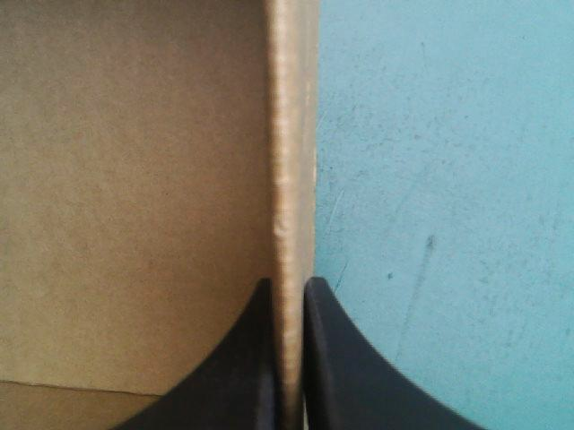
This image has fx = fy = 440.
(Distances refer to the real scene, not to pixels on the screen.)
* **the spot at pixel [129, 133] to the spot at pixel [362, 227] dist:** 0.197 metres
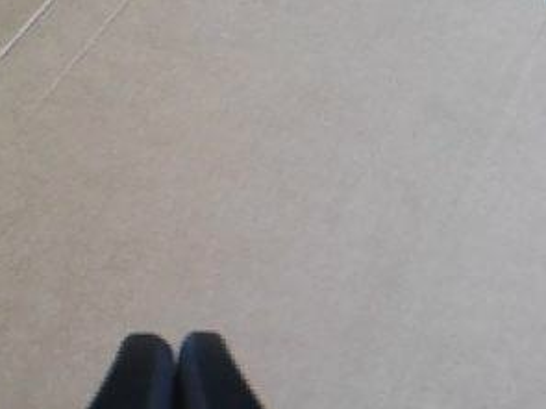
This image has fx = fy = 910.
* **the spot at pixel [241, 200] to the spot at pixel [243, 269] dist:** 0.028 metres
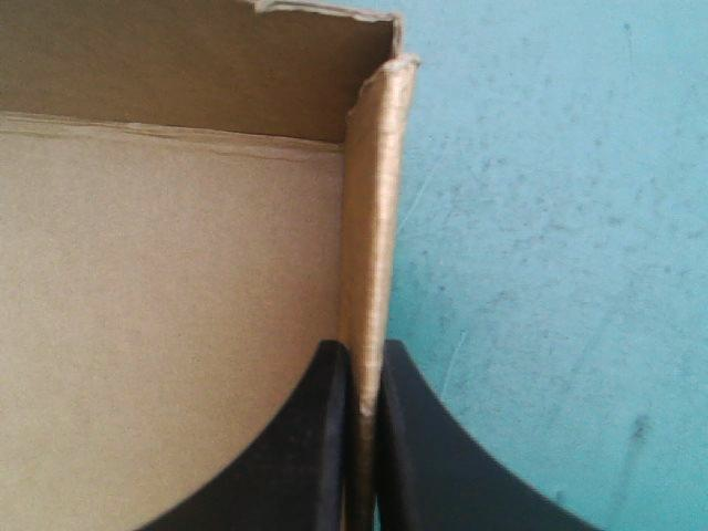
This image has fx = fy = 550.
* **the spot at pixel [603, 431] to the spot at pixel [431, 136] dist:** 0.113 metres
